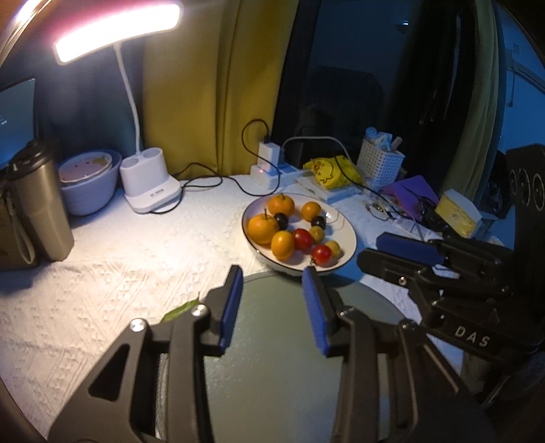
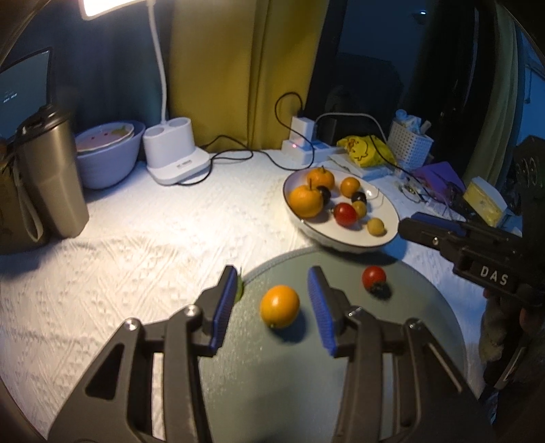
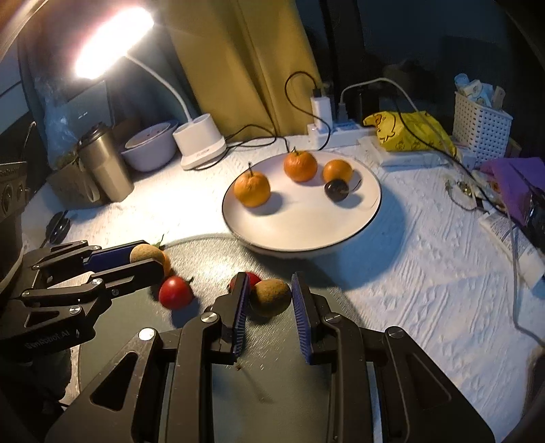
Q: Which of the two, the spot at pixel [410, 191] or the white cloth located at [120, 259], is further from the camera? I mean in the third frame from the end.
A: The farther one is the spot at pixel [410, 191].
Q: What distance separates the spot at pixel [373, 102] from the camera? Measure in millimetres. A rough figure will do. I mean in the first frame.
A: Maybe 630mm.
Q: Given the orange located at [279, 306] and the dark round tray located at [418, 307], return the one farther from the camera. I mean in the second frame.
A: The dark round tray is further.
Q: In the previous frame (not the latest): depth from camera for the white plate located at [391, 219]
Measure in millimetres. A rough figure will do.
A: It's 276mm away.
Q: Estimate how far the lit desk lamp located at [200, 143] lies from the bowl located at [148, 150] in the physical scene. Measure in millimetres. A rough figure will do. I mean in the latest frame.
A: approx 113mm
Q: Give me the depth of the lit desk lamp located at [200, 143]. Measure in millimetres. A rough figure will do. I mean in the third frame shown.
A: Roughly 402mm.
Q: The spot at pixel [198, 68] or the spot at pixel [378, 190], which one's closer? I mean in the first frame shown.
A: The spot at pixel [198, 68] is in front.
